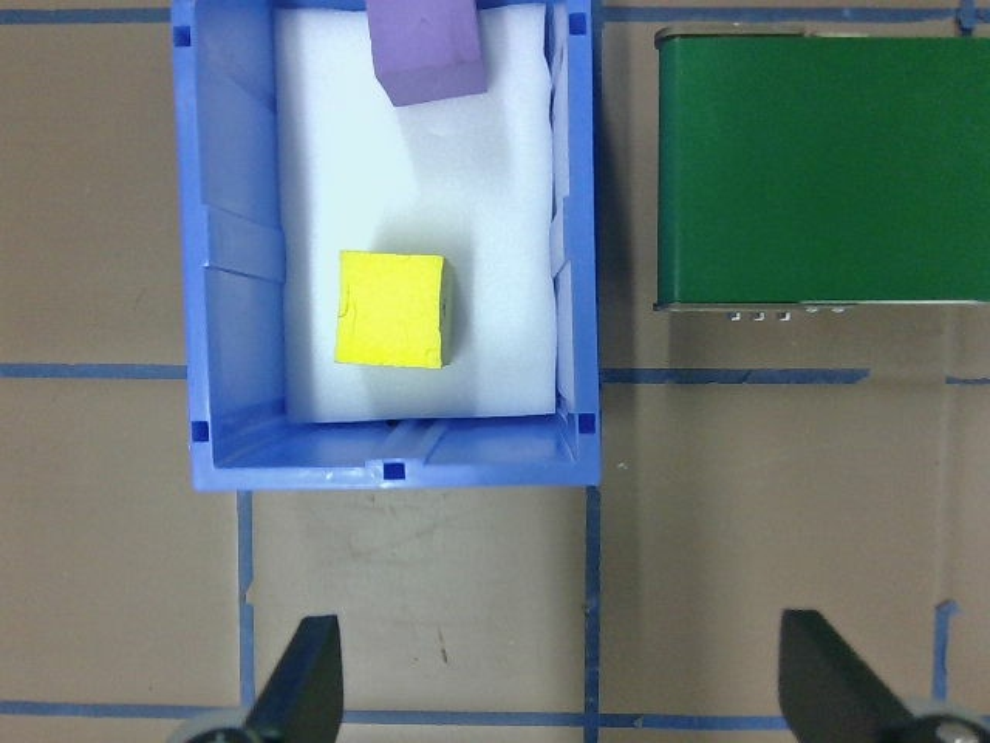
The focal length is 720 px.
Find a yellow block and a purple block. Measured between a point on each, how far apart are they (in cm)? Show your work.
Yellow block: at (393, 297), depth ~ 39.5 cm
Purple block: at (427, 58), depth ~ 39.2 cm
Gap across the image ~ 13.3 cm
Depth gap = 39.5 - 39.2 = 0.3 cm
Total distance = sqrt(gap across the image**2 + depth gap**2) = sqrt(13.3**2 + 0.3**2) = 13.3 cm
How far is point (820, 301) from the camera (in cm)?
40.9
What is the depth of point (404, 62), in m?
0.393
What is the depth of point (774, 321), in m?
0.483
